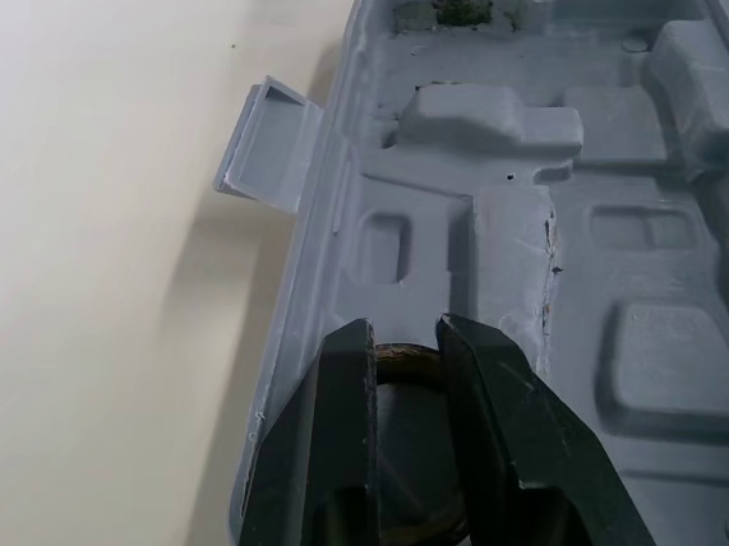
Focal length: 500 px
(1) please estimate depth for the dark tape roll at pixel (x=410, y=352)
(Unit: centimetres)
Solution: 9.5 centimetres.
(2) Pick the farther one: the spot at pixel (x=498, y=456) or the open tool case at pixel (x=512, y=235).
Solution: The open tool case at pixel (x=512, y=235).
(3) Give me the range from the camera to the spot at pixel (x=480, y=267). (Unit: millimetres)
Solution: 111 millimetres.
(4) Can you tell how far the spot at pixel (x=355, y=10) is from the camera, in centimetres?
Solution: 16.3 centimetres.
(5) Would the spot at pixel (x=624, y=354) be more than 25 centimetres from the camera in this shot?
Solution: No.
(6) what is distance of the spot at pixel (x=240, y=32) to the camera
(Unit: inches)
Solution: 8.1 inches.
